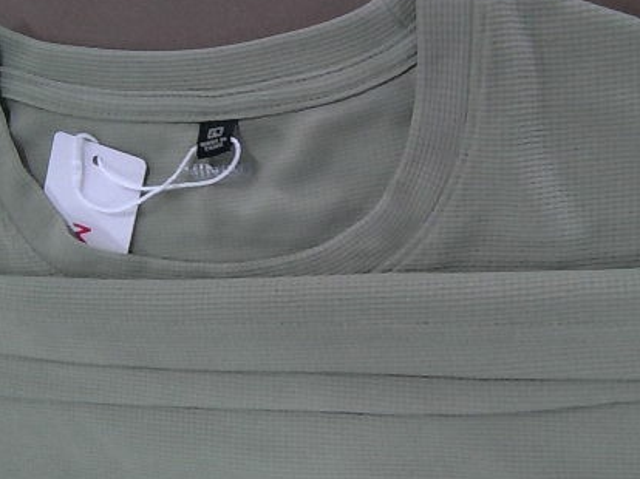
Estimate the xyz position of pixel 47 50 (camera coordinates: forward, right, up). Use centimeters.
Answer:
(27.3, -10.3, 7.1)

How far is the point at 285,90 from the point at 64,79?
8.6 centimetres

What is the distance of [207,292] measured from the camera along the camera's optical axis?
0.277 m

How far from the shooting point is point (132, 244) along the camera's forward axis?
0.922 feet

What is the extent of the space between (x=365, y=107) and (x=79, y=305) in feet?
0.460

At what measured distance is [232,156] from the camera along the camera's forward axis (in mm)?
265

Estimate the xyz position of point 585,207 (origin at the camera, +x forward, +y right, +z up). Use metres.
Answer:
(0.241, 0.091, 0.011)

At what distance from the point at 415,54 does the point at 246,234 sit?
0.090m

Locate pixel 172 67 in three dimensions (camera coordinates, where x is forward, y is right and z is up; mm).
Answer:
(264, -54, 63)

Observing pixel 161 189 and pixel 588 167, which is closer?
pixel 588 167

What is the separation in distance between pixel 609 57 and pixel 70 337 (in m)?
0.230

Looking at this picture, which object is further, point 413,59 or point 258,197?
point 258,197

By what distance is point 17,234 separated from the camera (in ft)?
0.958

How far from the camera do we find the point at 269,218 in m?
0.267

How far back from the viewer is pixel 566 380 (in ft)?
0.832

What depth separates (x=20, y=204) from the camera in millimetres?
289

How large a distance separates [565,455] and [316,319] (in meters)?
0.104

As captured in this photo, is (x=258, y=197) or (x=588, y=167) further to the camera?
(x=258, y=197)

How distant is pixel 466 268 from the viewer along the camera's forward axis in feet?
0.835

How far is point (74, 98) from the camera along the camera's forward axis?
27.5 centimetres

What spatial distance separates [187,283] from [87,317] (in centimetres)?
4.7
